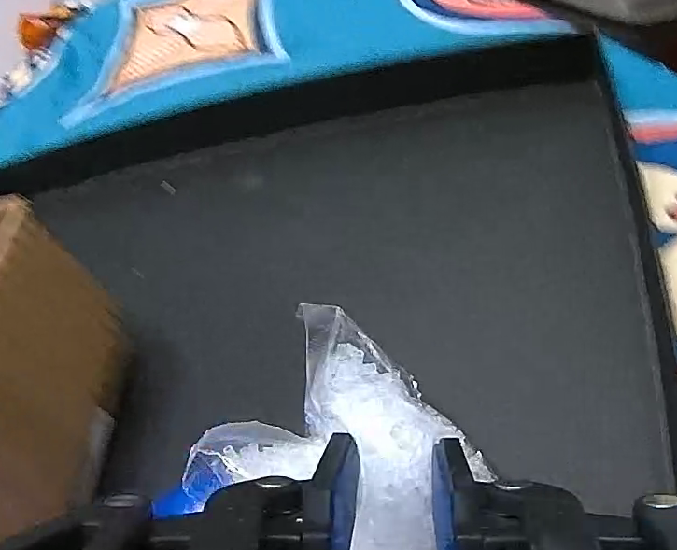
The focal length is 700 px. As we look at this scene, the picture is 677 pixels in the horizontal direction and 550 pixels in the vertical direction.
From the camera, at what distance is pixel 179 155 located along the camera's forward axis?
15.23 inches

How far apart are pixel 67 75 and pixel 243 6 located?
0.16m

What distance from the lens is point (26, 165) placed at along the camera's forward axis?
40.9 centimetres

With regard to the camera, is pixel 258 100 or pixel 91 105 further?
pixel 91 105

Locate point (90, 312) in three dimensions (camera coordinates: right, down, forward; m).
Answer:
(-0.103, 0.015, 0.274)

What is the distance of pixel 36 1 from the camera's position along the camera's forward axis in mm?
1329

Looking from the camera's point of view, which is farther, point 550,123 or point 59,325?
point 550,123

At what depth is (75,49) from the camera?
0.56 m

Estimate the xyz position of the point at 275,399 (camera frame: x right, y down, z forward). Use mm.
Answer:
(-24, 48, 265)

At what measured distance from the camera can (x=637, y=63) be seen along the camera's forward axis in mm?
320

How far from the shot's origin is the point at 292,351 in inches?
10.93

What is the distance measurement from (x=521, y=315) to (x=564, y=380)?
0.03 m

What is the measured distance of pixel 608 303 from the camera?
243 millimetres

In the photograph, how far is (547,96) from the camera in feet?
1.04

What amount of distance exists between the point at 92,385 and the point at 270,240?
105mm

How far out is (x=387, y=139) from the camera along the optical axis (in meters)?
0.34

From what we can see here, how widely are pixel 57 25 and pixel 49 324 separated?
1202 mm

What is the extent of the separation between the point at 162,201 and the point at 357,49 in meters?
0.15

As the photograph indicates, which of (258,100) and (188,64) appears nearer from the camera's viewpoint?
(258,100)

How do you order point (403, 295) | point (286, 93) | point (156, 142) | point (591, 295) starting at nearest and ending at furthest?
point (591, 295)
point (403, 295)
point (286, 93)
point (156, 142)

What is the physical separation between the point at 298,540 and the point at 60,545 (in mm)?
33

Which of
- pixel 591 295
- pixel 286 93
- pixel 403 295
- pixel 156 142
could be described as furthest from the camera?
pixel 156 142

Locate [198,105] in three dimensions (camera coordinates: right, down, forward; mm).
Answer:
(-76, -91, 362)
